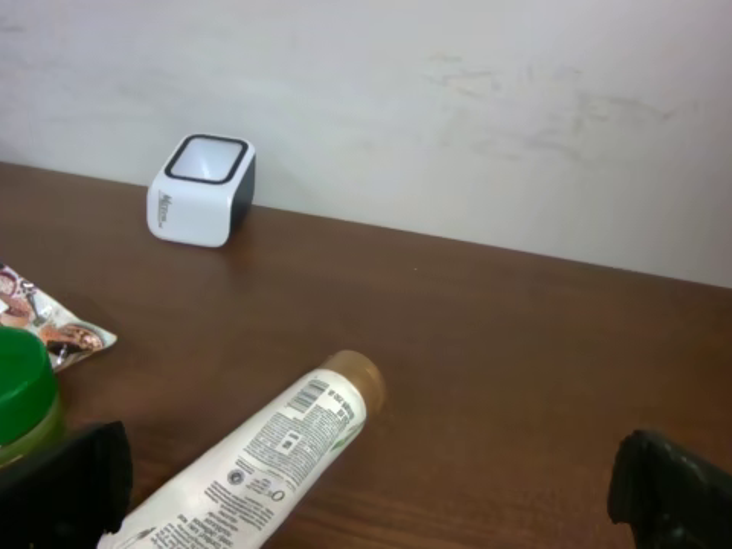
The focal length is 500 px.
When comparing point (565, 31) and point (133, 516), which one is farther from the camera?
point (565, 31)

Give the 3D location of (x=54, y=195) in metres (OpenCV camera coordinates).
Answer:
(-0.381, -0.096, 0.600)

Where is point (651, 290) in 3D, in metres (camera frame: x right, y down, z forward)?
(0.332, 0.019, 0.572)

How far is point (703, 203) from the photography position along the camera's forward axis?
56.3 centimetres

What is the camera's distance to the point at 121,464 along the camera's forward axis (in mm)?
95

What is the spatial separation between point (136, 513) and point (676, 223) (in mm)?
612

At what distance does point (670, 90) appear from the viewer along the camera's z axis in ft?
1.690

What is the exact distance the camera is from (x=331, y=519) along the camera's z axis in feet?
0.889

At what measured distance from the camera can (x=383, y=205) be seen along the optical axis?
625 mm

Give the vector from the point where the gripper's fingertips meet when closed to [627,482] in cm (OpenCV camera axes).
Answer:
(4.8, 0.4, -0.5)

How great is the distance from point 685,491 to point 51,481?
9.6 centimetres

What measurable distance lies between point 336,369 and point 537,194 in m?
0.391

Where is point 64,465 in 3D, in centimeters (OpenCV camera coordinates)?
(-4.7, 3.0, 7.7)

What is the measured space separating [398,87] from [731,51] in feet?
1.100

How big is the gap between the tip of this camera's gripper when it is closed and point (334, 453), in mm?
192

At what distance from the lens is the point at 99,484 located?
0.087 meters

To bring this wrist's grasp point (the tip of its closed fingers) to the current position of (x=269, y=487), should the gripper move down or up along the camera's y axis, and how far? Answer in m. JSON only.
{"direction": "down", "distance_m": 0.069}

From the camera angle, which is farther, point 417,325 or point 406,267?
point 406,267

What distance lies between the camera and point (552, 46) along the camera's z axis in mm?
513

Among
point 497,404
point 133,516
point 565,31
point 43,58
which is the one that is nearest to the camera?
point 133,516

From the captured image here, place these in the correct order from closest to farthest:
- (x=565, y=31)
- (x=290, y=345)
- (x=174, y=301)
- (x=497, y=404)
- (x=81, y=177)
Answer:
(x=497, y=404) < (x=290, y=345) < (x=174, y=301) < (x=565, y=31) < (x=81, y=177)

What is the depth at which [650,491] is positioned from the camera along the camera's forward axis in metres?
0.083

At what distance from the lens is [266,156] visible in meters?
0.619

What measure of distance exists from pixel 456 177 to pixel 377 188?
0.320 ft

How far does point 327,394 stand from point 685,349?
37.5cm

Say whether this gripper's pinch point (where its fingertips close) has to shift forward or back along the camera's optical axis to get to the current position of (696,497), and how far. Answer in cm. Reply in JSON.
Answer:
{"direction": "back", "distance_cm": 2.3}
